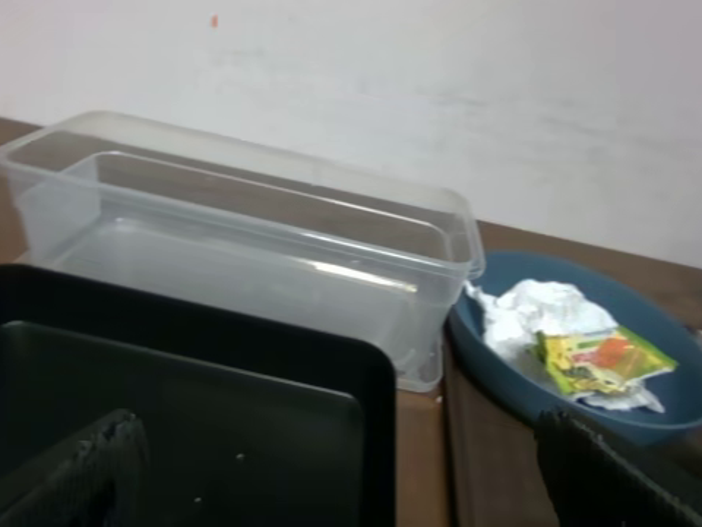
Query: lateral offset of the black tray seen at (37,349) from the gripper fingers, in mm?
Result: left by 193 millimetres
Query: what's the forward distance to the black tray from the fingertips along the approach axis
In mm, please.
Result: approx. 176 millimetres
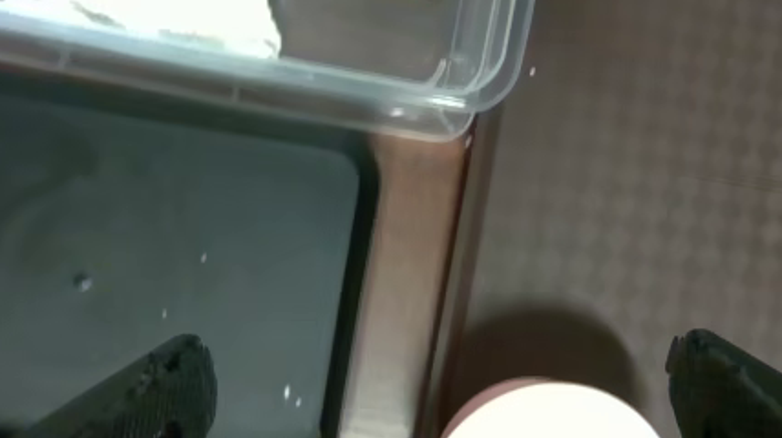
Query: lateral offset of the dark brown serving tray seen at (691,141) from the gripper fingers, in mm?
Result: right by 140 millimetres
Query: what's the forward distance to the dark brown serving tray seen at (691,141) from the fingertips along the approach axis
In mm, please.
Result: approx. 227 millimetres
